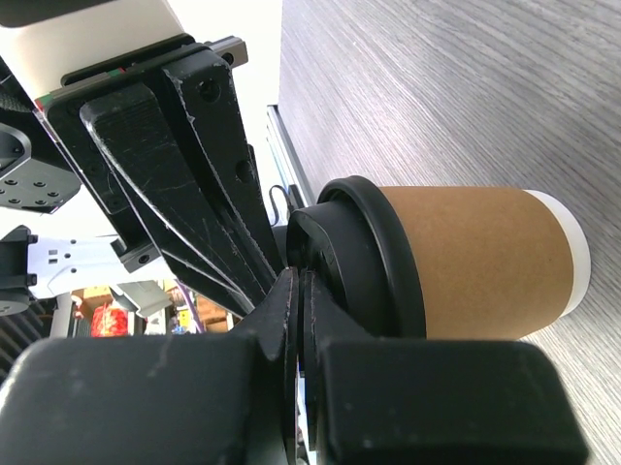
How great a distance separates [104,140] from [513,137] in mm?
169

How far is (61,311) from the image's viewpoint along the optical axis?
360.3 centimetres

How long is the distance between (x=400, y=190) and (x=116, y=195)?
11.0 centimetres

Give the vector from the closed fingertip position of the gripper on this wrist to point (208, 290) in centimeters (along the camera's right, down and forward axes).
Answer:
(-4.8, 1.0, 3.6)

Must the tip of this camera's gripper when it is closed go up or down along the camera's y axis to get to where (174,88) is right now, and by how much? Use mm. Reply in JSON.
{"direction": "up", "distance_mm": 67}

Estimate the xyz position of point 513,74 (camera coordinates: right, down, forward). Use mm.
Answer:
(90, -71, 169)

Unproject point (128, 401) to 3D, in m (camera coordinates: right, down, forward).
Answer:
(-0.015, 0.014, 0.031)

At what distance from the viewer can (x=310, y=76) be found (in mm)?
449

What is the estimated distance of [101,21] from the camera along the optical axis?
0.409 ft

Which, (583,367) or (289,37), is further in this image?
(289,37)

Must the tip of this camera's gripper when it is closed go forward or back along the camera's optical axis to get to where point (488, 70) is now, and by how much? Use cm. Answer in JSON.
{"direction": "forward", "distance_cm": 3.3}

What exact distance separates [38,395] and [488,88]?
0.676 ft

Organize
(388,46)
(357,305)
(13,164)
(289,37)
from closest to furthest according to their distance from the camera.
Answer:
(357,305)
(13,164)
(388,46)
(289,37)

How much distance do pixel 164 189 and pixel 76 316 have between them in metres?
4.237

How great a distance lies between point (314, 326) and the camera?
0.087 m

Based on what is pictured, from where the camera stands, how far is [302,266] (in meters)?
0.162

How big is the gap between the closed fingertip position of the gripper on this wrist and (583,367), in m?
0.123

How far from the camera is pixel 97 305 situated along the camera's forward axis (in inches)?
146.36

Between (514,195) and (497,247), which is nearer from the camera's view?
(497,247)

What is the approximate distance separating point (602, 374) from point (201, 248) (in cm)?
16.5

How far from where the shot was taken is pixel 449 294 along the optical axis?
0.119 metres

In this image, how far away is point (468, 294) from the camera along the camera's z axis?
122 millimetres

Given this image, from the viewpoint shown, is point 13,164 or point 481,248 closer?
point 481,248

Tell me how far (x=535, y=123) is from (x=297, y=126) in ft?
1.349

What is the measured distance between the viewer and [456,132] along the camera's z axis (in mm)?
212

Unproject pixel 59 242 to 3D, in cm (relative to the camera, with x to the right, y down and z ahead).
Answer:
(-27.7, 1.2, 41.3)

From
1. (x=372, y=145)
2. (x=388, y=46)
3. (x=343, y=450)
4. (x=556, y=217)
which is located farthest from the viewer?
(x=372, y=145)
